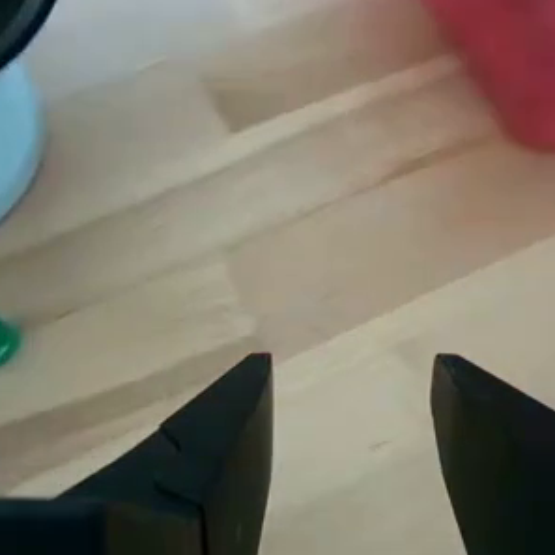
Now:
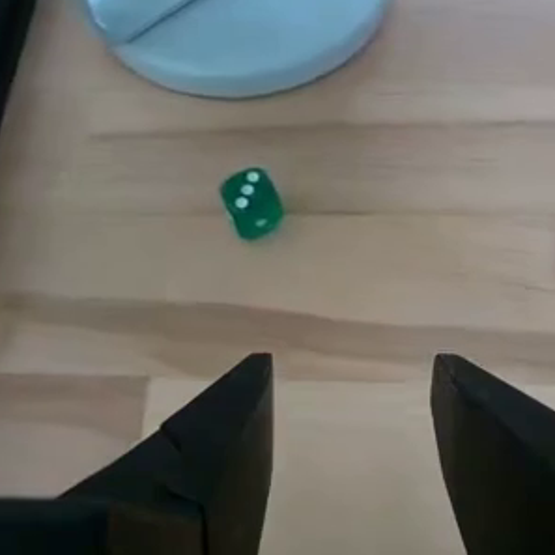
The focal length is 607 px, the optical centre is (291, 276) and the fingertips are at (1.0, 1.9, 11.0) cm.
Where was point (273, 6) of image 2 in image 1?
out of view
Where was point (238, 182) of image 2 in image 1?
out of view
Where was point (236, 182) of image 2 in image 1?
out of view
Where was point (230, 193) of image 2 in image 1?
out of view
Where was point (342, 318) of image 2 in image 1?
[94, 394]
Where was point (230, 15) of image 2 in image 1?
out of view
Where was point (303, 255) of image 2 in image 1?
[46, 360]
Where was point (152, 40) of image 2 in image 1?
out of view
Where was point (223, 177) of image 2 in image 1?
out of view
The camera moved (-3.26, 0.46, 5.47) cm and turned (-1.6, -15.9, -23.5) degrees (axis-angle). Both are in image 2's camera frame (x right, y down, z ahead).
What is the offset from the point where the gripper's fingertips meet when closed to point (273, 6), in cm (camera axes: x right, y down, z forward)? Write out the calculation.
In image 1: out of view, so can't triangulate
Depth ≈ 19.3 cm
Right of the camera = (x − centre x) × depth / focal length = (273 − 291) × 19.3 / 607 = -0.6 cm
Down from the camera = (y − centre y) × depth / focal length = (6 − 276) × 19.3 / 607 = -8.6 cm
Offset = (right, down, depth) − fingertips = (-0.6, -8.6, 19.3) − (1.0, 1.9, 11.0) = (-1.6, -10.5, 8.3) cm
Between the fingers? no
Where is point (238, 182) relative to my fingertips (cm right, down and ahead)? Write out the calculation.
In image 1: out of view, so can't triangulate
Depth ≈ 16.9 cm
Right of the camera = (x − centre x) × depth / focal length = (238 − 291) × 16.9 / 607 = -1.5 cm
Down from the camera = (y − centre y) × depth / focal length = (182 − 276) × 16.9 / 607 = -2.6 cm
Offset = (right, down, depth) − fingertips = (-1.5, -2.6, 16.9) − (1.0, 1.9, 11.0) = (-2.5, -4.5, 5.9) cm
Between the fingers? no
